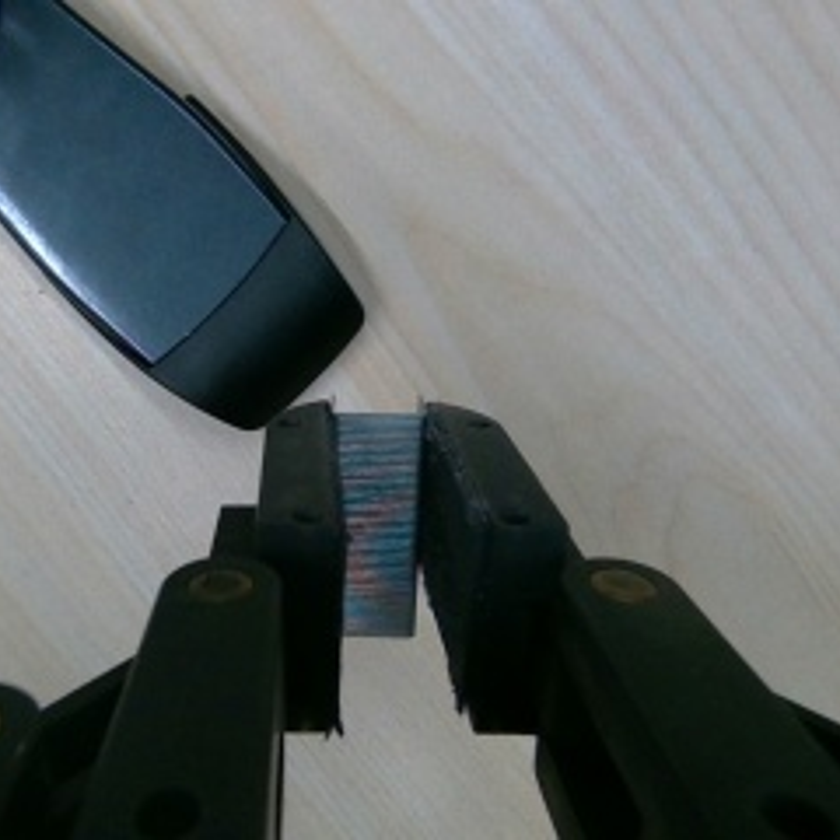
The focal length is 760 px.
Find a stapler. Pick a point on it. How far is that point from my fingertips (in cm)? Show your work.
Where the fingertips would meet: at (370, 464), depth ≈ 11.2 cm
Stapler: at (99, 194), depth ≈ 16.2 cm
Ahead = object depth − fingertip depth = 16.2 − 11.2 = 5.0 cm
Right of the fingertips ≈ -5.4 cm
Down from the fingertips ≈ -5.5 cm
Straight-line distance = √(ahead² + right² + down²) = √(5.0² + (-5.4)² + (-5.5)²) = 9.2 cm
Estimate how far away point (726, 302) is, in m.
0.169
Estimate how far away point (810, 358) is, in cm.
16.9
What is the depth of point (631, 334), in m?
0.172
